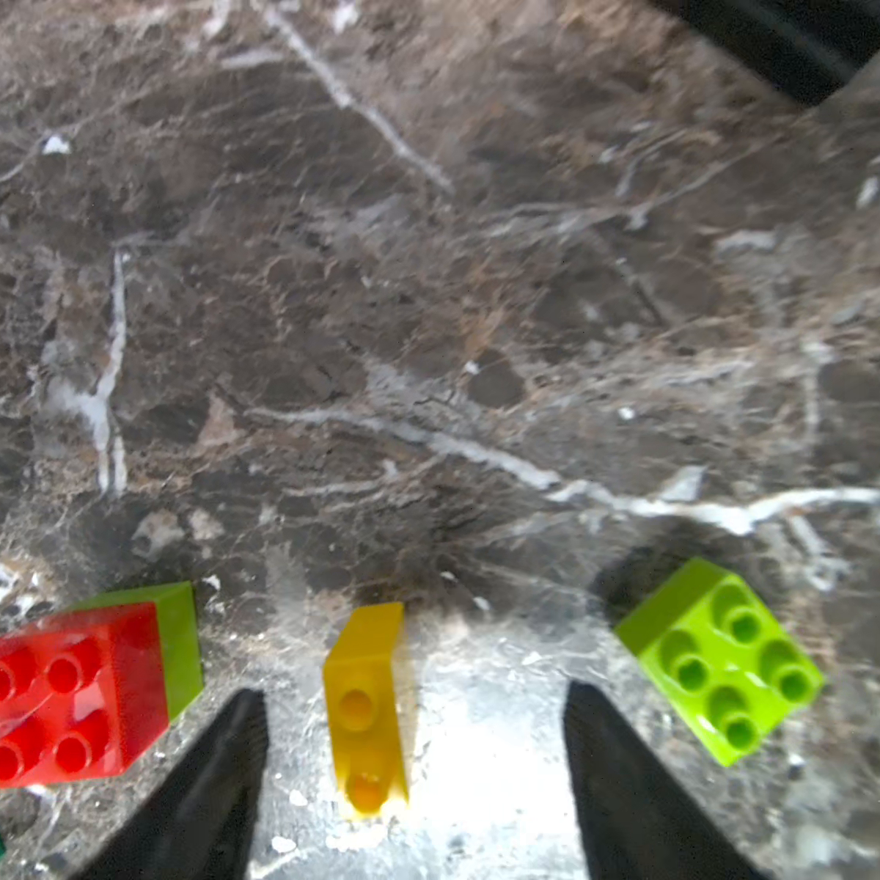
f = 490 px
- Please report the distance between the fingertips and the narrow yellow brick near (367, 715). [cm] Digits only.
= 1.5
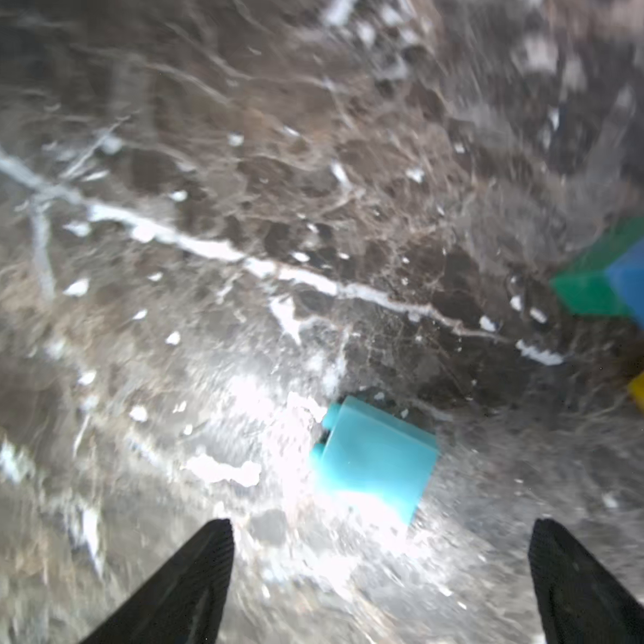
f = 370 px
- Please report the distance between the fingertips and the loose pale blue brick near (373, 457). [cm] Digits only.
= 3.6
